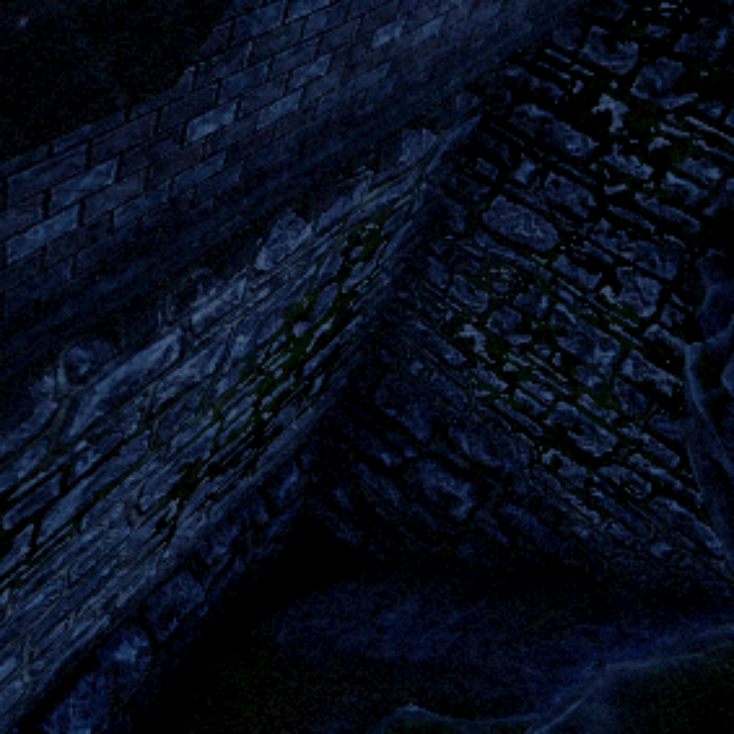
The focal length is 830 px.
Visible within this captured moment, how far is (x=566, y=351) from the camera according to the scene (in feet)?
34.9

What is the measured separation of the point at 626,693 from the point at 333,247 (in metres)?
4.57

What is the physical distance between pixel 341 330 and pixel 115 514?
3.82 m

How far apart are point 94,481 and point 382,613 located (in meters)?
6.87

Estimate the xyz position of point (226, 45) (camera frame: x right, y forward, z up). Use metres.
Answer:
(-0.56, 3.19, 1.32)

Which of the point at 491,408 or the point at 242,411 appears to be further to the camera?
the point at 491,408

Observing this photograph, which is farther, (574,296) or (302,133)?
(574,296)

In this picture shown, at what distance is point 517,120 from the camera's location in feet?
30.4

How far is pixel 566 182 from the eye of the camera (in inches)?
370

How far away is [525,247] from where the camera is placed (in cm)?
1013

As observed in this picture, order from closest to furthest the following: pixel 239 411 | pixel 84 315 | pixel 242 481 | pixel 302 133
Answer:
pixel 84 315, pixel 302 133, pixel 239 411, pixel 242 481

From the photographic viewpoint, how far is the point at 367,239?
877 cm

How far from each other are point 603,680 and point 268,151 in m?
2.99

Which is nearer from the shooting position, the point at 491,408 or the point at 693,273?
the point at 693,273

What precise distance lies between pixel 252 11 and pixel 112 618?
850 cm

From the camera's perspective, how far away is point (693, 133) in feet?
27.7

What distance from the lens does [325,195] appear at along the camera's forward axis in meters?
6.34

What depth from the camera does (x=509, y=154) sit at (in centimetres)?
953

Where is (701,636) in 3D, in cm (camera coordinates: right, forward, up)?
(158, 493, -125)

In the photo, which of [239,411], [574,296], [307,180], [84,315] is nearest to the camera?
[84,315]

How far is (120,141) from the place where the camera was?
3005 mm

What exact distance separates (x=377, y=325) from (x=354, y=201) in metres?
4.49

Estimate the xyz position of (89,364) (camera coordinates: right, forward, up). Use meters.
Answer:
(-1.79, 5.21, 0.02)
